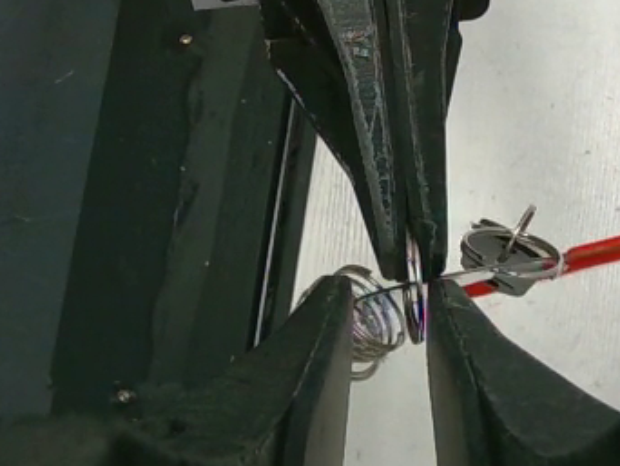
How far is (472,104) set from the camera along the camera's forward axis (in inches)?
17.58

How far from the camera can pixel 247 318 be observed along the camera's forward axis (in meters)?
0.470

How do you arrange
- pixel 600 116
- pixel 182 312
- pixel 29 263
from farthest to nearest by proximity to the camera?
1. pixel 29 263
2. pixel 182 312
3. pixel 600 116

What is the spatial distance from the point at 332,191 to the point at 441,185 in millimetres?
331

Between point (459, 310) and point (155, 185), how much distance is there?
403 mm

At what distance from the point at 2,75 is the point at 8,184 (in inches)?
3.21

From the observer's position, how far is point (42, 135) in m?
0.527

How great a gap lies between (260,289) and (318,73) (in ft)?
1.018

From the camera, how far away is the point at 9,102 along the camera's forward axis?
1.764 ft

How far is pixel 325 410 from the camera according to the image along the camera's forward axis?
96 mm

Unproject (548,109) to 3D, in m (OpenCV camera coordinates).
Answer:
(0.150, -0.078, 0.432)

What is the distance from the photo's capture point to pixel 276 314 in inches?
18.36

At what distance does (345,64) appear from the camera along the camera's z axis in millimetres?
131

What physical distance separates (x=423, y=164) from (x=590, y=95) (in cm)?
33.9

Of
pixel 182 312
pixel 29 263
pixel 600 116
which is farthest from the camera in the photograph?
pixel 29 263

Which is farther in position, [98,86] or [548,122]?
[98,86]

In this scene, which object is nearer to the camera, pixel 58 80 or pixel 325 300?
pixel 325 300

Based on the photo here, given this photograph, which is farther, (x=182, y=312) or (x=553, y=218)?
(x=182, y=312)

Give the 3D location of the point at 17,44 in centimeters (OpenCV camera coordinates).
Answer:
(-21.1, -13.8, 54.2)

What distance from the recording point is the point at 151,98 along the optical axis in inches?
19.92

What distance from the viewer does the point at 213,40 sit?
49.8cm

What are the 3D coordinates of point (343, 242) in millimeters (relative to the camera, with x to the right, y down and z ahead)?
(22, 6, 459)
